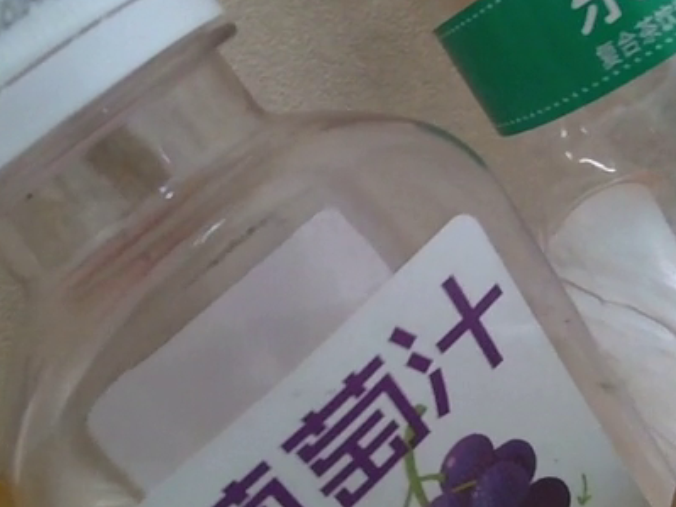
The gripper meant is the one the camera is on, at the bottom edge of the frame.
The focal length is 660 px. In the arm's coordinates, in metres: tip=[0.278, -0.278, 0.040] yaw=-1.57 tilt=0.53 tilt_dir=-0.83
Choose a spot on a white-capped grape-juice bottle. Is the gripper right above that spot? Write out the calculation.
White-capped grape-juice bottle: at (307, 367)
Where the gripper would land: (339, 503)
Gap right in the image ≈ -0.012 m
Gap up in the image ≈ 0.026 m
Image right, in the arm's axes = (cos(yaw), sin(yaw)) = (cos(-1.57), sin(-1.57)) = (0.001, -1.000)
Image up, in the arm's axes = (-sin(yaw), cos(yaw)) = (1.000, 0.001)
Move = gap right × image right + gap up × image up = -0.012 × (0.001, -1.000) + 0.026 × (1.000, 0.001) = (0.026, 0.012) m
Goal = tip + move = (0.278, -0.278) + (0.026, 0.012) = (0.304, -0.266) m
Length of the move = √(0.026² + 0.012²) = 0.029 m
Lined up (within 0.02 m)? 0.029 ≥ 0.02, so no
